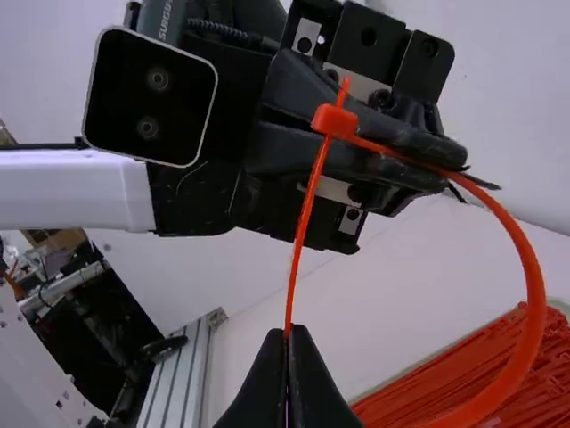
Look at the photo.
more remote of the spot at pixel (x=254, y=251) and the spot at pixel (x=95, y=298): spot at pixel (x=95, y=298)
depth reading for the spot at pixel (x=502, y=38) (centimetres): 51.3
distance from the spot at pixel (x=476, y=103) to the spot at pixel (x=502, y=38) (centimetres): 13.6
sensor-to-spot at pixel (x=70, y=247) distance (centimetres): 235.6
